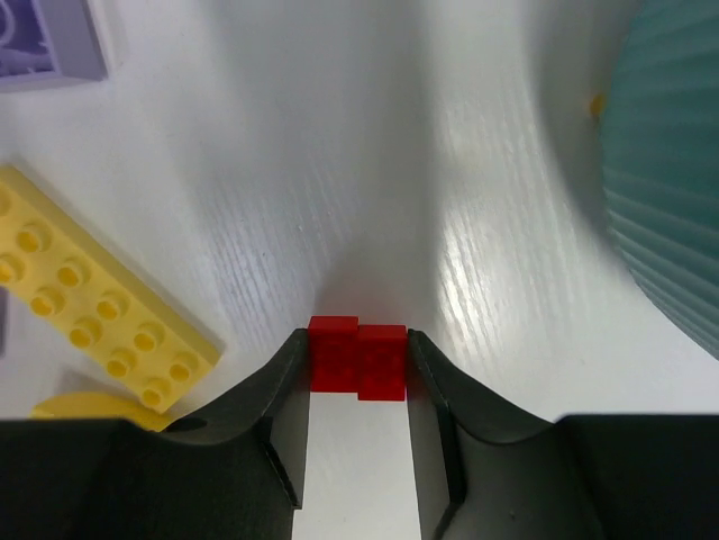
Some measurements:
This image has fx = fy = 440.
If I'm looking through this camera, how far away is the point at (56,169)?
It's 144 mm away.
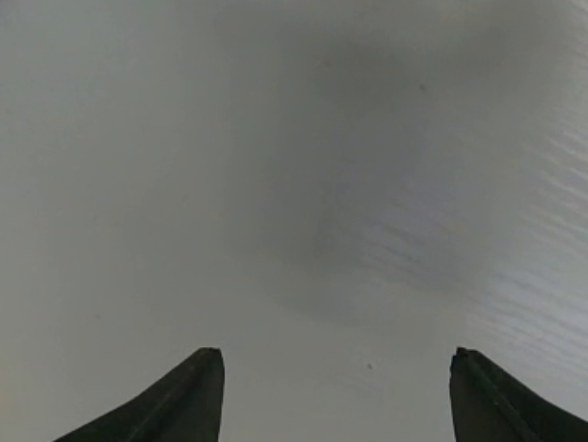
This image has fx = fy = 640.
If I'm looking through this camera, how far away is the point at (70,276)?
It's 273 mm away.
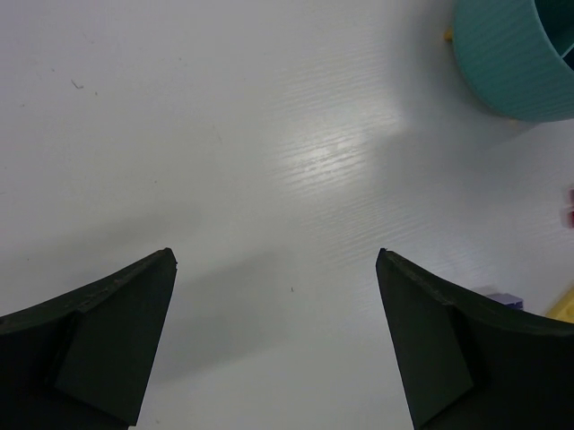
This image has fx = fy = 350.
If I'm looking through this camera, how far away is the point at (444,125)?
It's 289 mm away.
